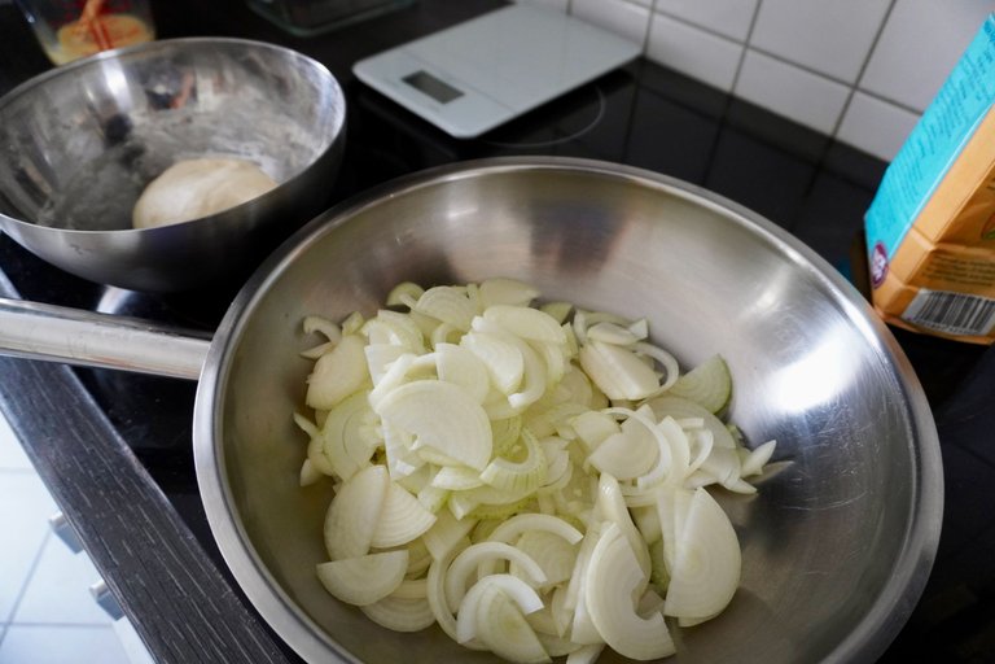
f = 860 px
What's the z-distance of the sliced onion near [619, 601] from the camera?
48.9 centimeters
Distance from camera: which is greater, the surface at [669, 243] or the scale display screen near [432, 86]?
the scale display screen near [432, 86]
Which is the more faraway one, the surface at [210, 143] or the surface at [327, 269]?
the surface at [210, 143]
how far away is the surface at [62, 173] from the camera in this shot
68.6 centimeters
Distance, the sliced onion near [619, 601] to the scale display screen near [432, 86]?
51.3 centimeters
